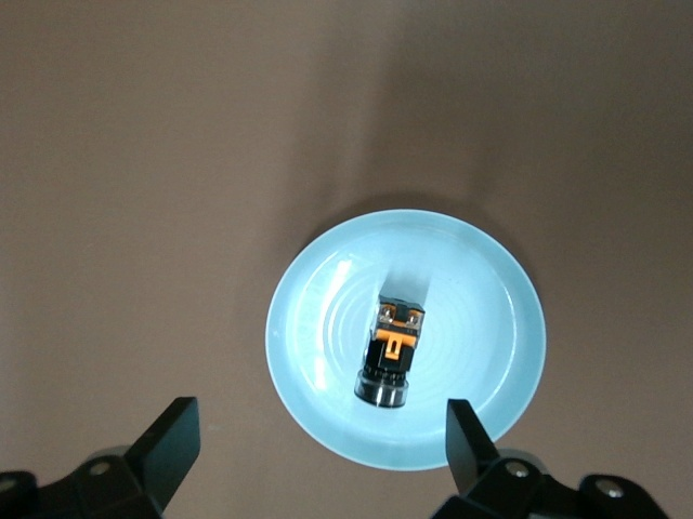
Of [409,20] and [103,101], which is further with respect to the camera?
[103,101]

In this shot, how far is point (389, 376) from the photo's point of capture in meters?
0.260

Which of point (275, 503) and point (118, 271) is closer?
point (118, 271)

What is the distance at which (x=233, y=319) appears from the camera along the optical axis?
0.303 metres

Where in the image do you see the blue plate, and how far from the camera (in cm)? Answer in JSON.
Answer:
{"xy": [315, 325], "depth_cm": 29.2}

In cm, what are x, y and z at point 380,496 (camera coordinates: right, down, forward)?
(2.4, 18.1, 32.3)

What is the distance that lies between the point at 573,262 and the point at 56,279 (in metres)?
0.367

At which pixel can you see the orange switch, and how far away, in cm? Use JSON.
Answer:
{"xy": [392, 354], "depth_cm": 25.5}

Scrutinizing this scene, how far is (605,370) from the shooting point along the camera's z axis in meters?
0.287

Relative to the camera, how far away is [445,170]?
270 millimetres

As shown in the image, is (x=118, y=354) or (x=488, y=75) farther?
(x=118, y=354)

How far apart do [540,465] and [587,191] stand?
198mm

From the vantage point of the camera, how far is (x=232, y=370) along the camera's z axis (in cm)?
31.2

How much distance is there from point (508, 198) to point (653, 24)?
0.411 ft

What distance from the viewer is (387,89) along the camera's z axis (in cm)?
26.3

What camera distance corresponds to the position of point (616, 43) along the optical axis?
246 millimetres

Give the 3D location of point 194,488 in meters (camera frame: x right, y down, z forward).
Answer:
(-0.126, 0.181, 0.336)

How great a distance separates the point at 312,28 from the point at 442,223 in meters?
0.145

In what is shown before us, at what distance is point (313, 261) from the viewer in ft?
0.911
